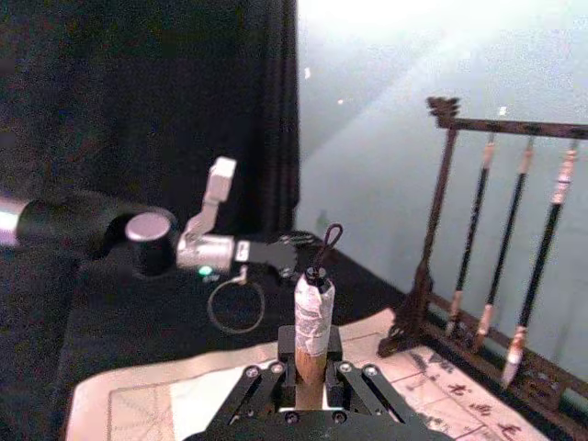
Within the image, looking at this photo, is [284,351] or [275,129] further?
[275,129]

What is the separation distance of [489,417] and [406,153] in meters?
0.465

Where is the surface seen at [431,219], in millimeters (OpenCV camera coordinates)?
(192, -2, 496)

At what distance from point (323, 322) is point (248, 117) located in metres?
1.034

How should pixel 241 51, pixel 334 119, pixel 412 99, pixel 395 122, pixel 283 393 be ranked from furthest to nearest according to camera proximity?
1. pixel 241 51
2. pixel 334 119
3. pixel 395 122
4. pixel 412 99
5. pixel 283 393

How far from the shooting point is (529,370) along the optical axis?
0.391 meters

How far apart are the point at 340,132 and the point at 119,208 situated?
22.63 inches

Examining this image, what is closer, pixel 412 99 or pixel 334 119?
pixel 412 99

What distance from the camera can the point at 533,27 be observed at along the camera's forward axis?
47.7 cm

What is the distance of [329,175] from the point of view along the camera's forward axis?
0.983 metres

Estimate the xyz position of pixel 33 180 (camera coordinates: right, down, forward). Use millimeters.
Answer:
(-628, -98, 871)

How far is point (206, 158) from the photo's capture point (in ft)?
3.478

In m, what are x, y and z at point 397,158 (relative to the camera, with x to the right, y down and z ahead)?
(0.215, -0.127, 0.738)

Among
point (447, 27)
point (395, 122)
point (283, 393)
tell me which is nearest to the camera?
point (283, 393)

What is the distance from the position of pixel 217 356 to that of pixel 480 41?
61.3 cm

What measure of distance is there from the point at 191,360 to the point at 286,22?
0.960m

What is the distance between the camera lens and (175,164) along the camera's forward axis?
1022 mm

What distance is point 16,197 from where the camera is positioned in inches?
19.78

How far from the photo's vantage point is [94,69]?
2.867 ft

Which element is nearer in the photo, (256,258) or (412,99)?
(256,258)

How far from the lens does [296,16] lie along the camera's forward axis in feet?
3.487

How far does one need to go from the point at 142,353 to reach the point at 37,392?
2.324 ft

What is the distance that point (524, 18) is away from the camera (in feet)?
1.594
